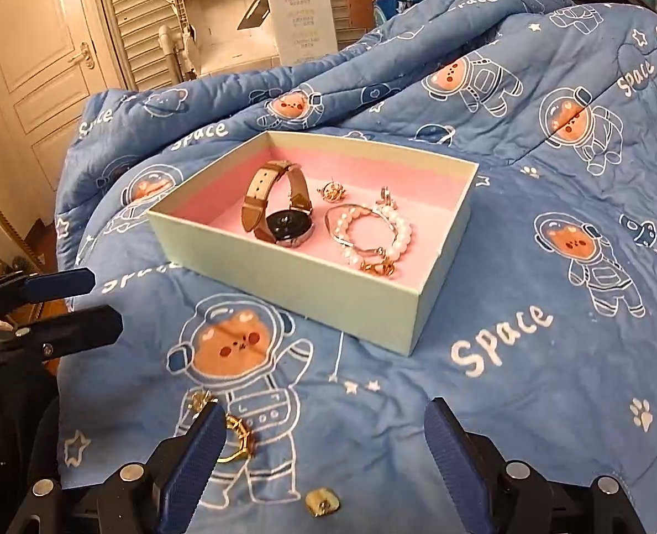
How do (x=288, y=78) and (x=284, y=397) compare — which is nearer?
(x=284, y=397)

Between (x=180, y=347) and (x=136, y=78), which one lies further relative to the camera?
(x=136, y=78)

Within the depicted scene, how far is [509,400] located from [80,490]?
7.09 inches

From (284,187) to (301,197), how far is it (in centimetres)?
5.7

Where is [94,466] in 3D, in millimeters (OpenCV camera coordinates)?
(-128, 102, 126)

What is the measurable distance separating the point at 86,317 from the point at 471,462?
15.3cm

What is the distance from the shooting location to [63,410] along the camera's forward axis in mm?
156

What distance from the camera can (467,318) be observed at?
18.5 cm

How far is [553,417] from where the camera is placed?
0.132 meters

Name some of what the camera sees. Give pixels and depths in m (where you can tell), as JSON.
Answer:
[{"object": "small gold charm", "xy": [333, 191], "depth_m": 0.288}, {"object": "pearl bracelet", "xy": [372, 234]}, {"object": "small square gold earring", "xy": [323, 501], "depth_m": 0.119}, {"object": "tan-strapped watch", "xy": [280, 207], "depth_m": 0.290}, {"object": "blue space-bear quilt", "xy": [521, 396], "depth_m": 0.143}]

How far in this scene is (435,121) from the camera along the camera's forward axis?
0.363 m

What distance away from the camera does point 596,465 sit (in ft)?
0.352

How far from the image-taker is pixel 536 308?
0.182 metres

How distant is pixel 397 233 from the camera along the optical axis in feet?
0.806

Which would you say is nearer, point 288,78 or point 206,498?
point 206,498

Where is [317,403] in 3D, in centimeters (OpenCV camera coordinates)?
(-0.5, 6.6, 15.5)

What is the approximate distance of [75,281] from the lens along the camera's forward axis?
0.190 m

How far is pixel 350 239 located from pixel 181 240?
120 mm
